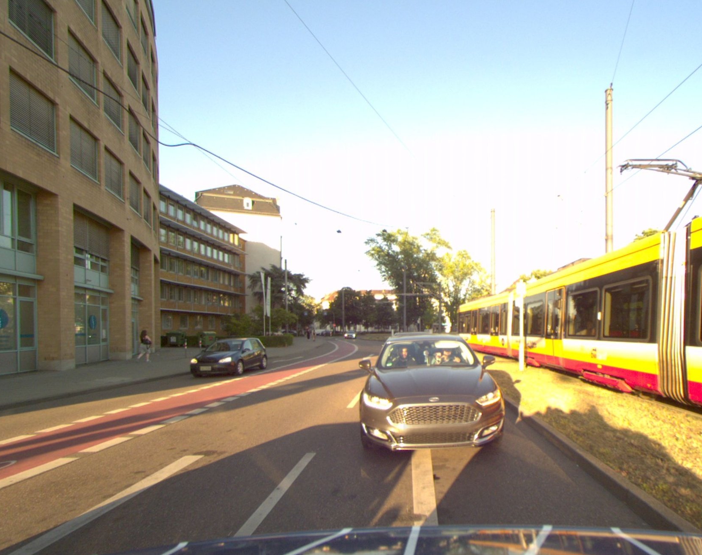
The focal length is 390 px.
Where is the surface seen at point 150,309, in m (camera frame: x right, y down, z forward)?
(-12.61, 2.32, 27.94)

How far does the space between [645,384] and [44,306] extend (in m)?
20.1

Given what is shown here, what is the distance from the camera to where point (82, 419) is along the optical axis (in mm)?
8971

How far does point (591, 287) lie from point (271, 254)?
202 ft

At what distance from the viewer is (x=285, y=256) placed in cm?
6931

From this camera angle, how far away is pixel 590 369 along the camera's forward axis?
852cm

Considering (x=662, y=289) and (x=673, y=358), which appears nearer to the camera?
(x=673, y=358)

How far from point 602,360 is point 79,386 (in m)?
15.4

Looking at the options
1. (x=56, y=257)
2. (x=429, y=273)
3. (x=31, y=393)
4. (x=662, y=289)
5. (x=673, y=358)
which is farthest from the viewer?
(x=429, y=273)

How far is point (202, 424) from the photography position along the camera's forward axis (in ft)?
25.0

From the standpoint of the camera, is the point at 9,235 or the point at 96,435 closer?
the point at 96,435

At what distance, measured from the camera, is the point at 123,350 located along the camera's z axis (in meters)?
22.3

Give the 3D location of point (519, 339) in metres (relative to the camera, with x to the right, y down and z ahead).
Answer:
(6.94, 2.49, 14.76)

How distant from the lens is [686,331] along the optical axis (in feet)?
17.3

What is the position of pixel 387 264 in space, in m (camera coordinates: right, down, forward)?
(7.10, -2.03, 69.68)

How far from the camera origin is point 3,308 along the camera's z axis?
15.5m

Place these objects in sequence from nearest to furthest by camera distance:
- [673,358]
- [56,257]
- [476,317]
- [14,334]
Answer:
[673,358] < [14,334] < [56,257] < [476,317]

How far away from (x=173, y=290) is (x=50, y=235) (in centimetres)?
3123

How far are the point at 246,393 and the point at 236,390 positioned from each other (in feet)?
2.31

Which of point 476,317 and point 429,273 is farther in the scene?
point 429,273

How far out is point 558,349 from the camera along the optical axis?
10606mm

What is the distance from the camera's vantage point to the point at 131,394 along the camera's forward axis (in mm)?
12713

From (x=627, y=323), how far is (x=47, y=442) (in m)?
13.3
